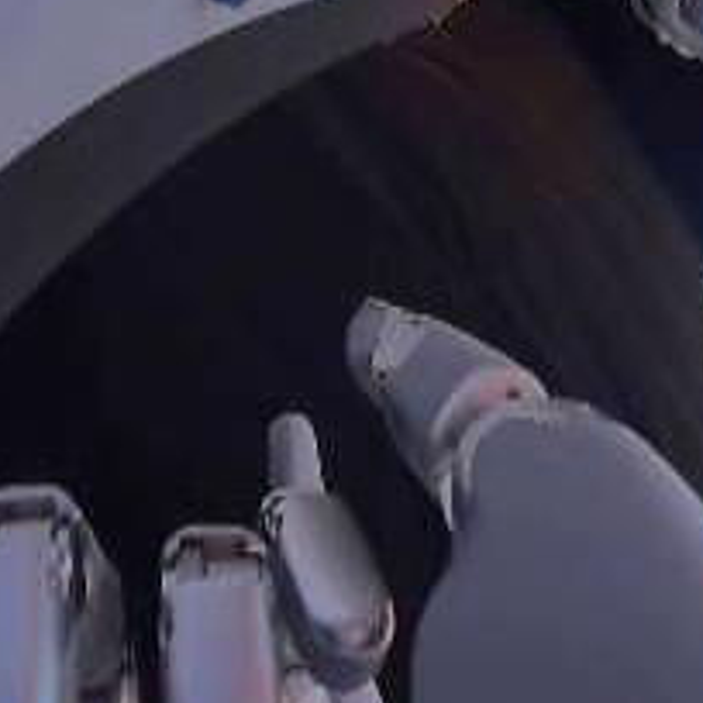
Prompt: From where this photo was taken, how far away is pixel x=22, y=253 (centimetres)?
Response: Around 23.5 centimetres.

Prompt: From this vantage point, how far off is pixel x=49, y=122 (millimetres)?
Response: Roughly 199 millimetres from the viewpoint.

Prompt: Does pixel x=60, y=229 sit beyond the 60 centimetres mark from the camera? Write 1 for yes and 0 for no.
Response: 0

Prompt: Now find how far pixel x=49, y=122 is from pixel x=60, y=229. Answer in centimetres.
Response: Roughly 7.4 centimetres.

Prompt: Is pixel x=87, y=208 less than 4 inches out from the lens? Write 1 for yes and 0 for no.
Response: 0

